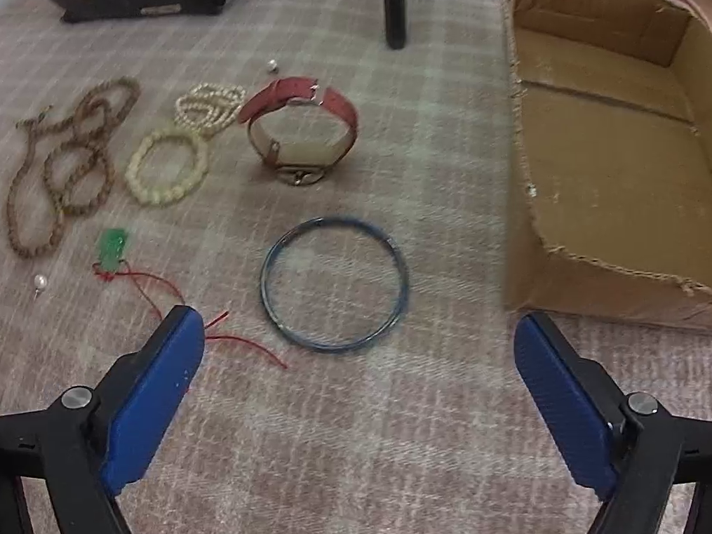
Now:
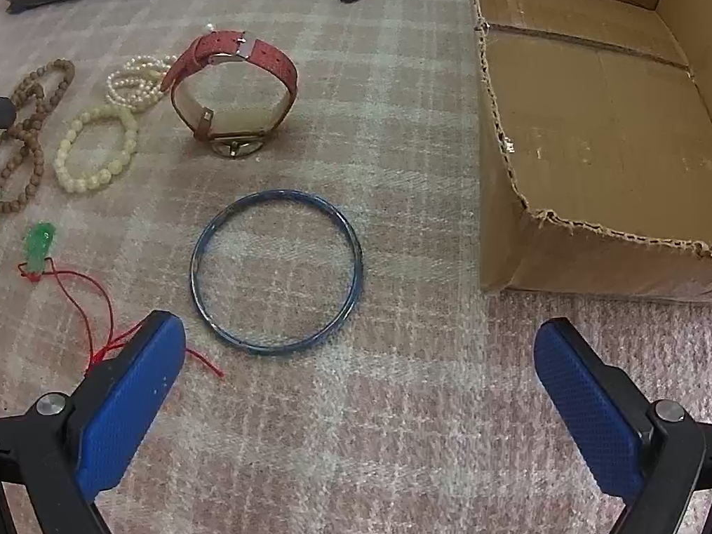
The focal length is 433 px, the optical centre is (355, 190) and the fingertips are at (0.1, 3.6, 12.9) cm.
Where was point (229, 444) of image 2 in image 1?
[289, 425]
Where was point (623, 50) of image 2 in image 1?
[635, 107]
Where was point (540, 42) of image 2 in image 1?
[563, 98]
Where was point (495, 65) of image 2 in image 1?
[524, 119]
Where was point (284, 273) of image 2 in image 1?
[342, 286]
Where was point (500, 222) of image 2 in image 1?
[521, 253]
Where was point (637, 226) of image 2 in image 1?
[631, 262]
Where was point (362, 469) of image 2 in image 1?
[400, 448]
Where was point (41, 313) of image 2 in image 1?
[114, 308]
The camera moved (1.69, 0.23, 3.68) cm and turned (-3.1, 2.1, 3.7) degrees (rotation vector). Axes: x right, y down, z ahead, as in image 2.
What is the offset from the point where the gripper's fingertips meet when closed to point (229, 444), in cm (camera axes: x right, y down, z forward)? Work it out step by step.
Same point in image 1: (289, 425)
Lens distortion: too large to triangulate
Depth by eye ≈ 12.9 cm
Right of the camera ≈ -4.5 cm
Down from the camera ≈ 9.0 cm
Offset = (right, down, depth) − fingertips = (-4.5, 9.0, 12.9) − (0.1, 3.6, 12.9) = (-4.6, 5.4, 0.0) cm
Between the fingers? no
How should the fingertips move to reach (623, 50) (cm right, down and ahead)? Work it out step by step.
Same point in image 1: (635, 107)
Lens distortion: too large to triangulate
Depth by eye ≈ 22.8 cm
Right of the camera ≈ 17.1 cm
Down from the camera ≈ -8.9 cm
Offset = (right, down, depth) − fingertips = (17.1, -8.9, 22.8) − (0.1, 3.6, 12.9) = (17.0, -12.5, 9.9) cm
Between the fingers? no
